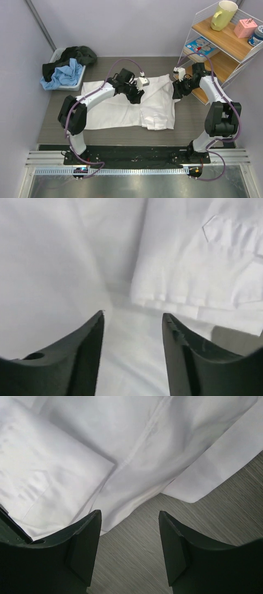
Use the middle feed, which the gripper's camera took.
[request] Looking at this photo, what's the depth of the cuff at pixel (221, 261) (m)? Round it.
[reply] 0.24 meters
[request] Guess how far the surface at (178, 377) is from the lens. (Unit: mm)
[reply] 95 millimeters
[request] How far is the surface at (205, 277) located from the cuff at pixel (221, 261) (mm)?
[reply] 25 millimeters
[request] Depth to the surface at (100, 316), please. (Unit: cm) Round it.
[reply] 14 centimeters
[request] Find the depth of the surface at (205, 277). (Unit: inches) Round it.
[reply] 10 inches
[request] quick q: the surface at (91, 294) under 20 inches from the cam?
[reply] yes
